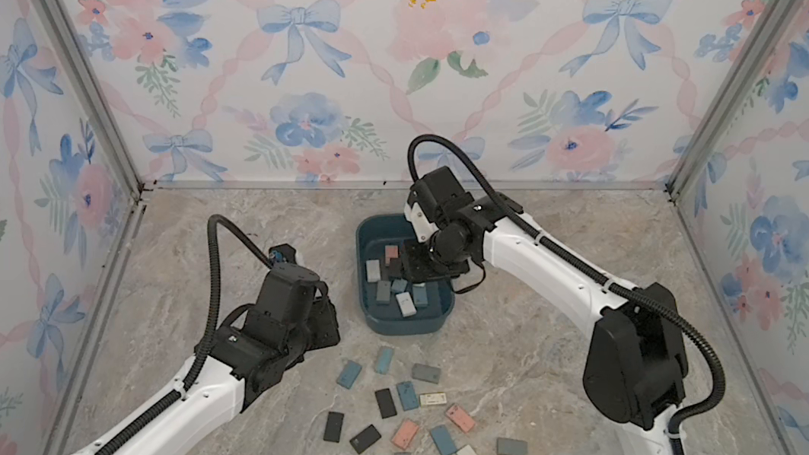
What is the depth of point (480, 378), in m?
0.951
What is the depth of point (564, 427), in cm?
89.9
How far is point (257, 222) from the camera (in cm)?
116.1
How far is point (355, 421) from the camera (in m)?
0.904
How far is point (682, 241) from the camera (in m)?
1.141
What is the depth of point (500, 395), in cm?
93.2
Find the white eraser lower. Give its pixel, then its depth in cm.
(467, 454), 86.5 cm
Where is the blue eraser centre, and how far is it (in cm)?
(409, 397), 92.2 cm
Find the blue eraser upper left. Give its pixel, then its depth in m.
(347, 375), 0.949 m
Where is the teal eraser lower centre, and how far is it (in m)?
(445, 445), 0.877 m
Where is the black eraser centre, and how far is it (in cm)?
(384, 399), 92.2 cm
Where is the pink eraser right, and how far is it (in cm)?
(453, 412), 90.4 cm
